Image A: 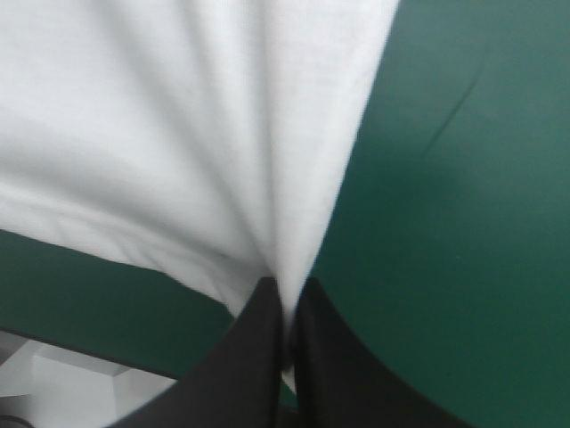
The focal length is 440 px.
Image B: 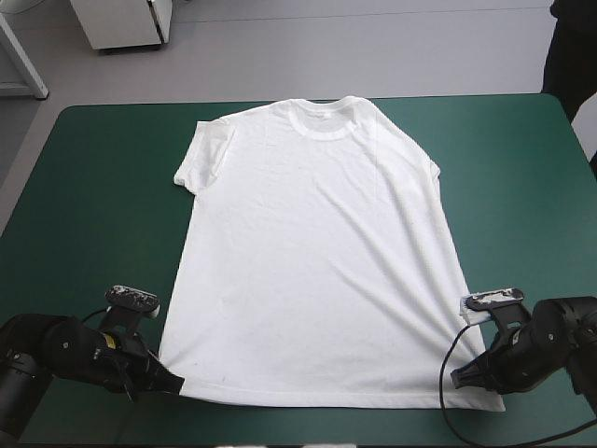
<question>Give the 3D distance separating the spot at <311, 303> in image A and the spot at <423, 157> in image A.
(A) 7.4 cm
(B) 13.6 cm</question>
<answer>(A) 7.4 cm</answer>
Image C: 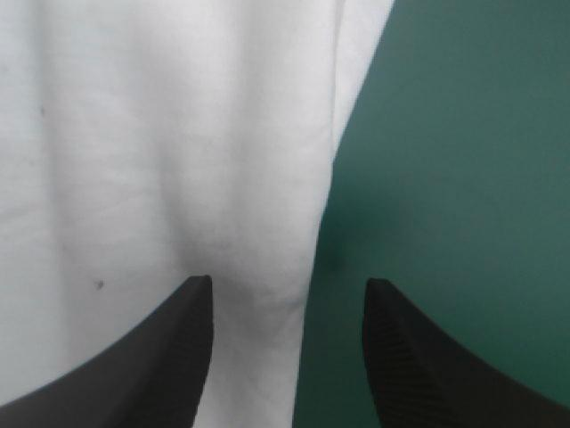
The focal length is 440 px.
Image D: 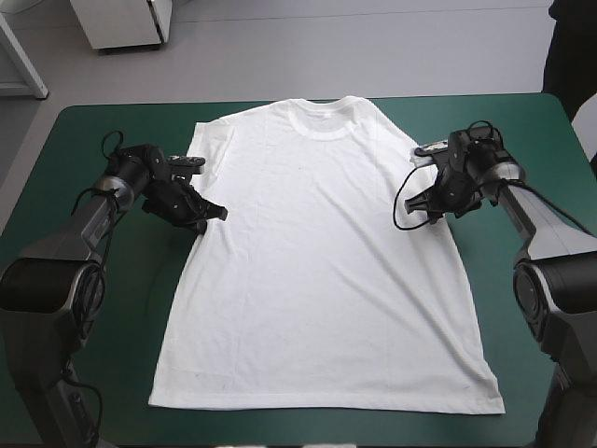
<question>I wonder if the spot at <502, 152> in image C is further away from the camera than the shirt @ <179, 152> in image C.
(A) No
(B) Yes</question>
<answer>(B) Yes</answer>
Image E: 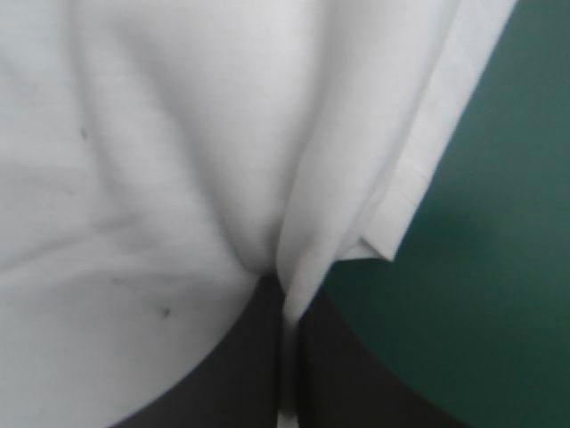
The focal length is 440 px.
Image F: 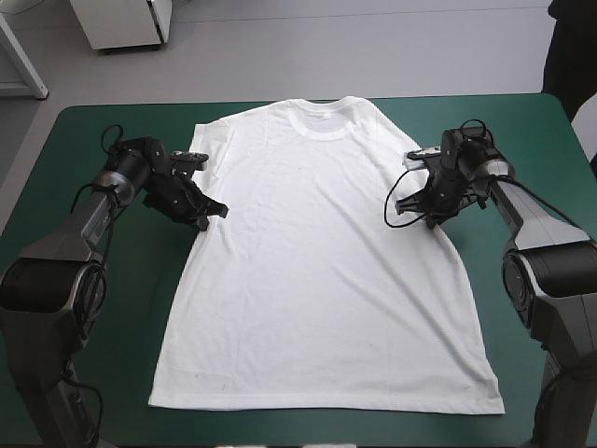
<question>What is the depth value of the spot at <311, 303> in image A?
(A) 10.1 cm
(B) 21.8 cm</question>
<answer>(A) 10.1 cm</answer>
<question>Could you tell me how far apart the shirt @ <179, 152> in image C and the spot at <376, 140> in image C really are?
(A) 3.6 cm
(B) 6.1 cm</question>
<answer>(B) 6.1 cm</answer>
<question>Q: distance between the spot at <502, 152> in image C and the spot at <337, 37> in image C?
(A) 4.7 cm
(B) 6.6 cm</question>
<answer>(B) 6.6 cm</answer>
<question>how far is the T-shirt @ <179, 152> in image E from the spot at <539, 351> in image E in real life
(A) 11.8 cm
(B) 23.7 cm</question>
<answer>(A) 11.8 cm</answer>
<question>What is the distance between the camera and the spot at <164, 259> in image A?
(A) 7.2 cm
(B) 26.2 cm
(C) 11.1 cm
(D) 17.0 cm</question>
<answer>(D) 17.0 cm</answer>
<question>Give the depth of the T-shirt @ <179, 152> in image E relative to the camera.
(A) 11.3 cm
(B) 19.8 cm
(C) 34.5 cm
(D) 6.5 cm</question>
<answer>(A) 11.3 cm</answer>
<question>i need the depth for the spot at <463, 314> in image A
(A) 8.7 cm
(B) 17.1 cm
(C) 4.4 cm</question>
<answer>(B) 17.1 cm</answer>
